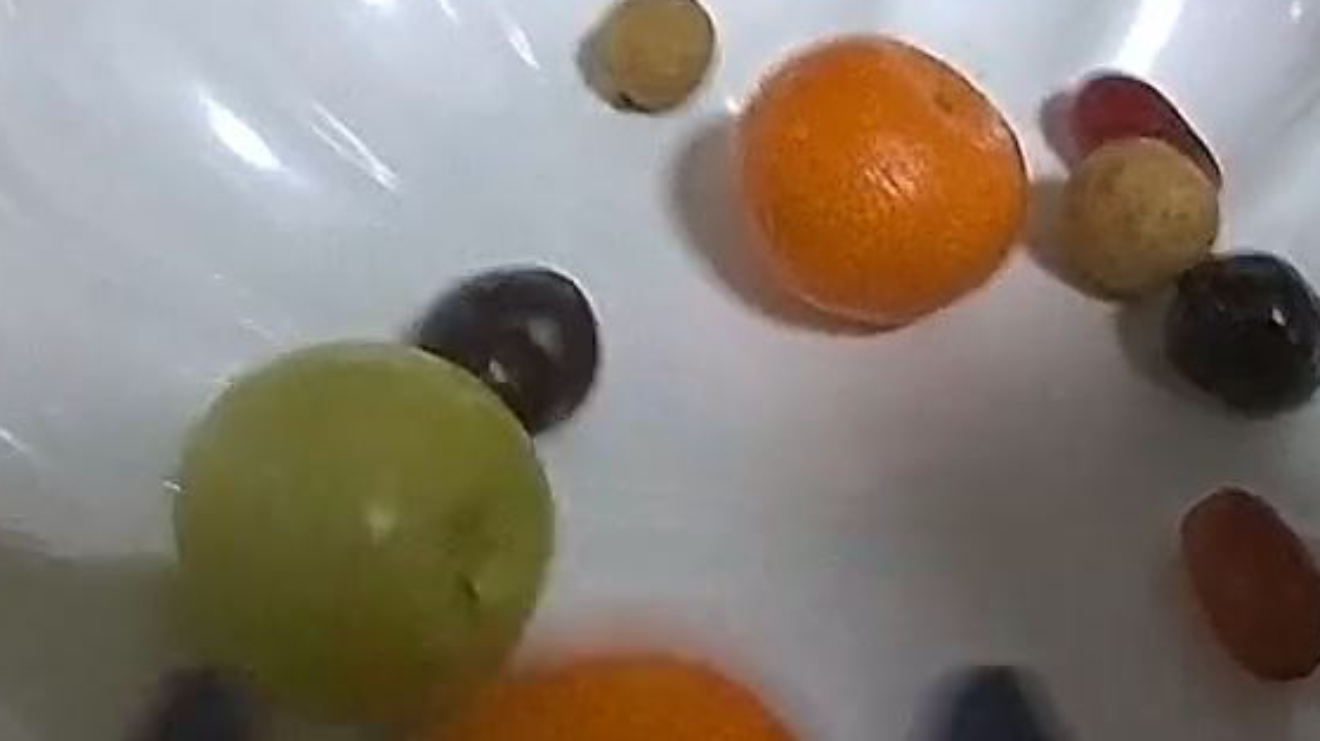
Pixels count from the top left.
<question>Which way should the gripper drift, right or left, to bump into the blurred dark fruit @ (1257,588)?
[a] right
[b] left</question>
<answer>[a]</answer>
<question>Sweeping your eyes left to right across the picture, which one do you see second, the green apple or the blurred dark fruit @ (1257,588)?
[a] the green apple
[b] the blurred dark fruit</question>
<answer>[b]</answer>
